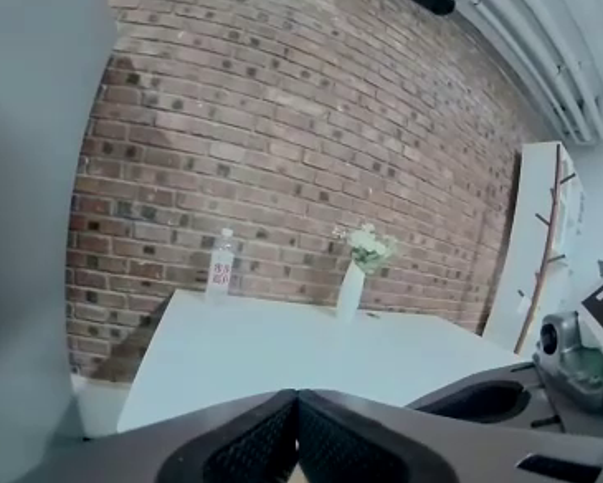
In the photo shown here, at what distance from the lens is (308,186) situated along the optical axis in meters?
0.860

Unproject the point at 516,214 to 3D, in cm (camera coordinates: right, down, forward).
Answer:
(134.9, -20.2, 131.6)

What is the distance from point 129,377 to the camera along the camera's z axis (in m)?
0.685

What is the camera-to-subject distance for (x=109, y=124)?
60.5 cm

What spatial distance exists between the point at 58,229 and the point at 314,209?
2.556 feet

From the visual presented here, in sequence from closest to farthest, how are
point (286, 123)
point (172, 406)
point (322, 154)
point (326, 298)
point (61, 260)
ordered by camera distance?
point (172, 406) < point (61, 260) < point (286, 123) < point (322, 154) < point (326, 298)

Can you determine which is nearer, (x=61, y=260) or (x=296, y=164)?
(x=61, y=260)

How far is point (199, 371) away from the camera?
1.175 ft

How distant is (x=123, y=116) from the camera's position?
0.617m

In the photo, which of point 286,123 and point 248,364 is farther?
point 286,123

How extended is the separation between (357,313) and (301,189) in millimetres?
513

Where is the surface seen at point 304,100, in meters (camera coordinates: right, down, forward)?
(0.014, -0.492, 0.821)

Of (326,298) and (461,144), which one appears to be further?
(461,144)

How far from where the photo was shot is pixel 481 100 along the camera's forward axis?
1184 mm

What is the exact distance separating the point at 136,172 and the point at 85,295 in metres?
0.417

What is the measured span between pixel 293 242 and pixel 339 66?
2.244ft

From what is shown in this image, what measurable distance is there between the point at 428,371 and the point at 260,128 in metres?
0.856

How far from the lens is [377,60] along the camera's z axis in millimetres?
910

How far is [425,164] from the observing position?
3.446ft

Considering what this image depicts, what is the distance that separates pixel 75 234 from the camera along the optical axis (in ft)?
1.955

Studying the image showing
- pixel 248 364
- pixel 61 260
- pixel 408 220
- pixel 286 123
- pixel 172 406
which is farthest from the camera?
pixel 408 220

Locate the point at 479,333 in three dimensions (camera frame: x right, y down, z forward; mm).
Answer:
(1216, 592, 1424)

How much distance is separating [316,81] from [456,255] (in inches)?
41.75
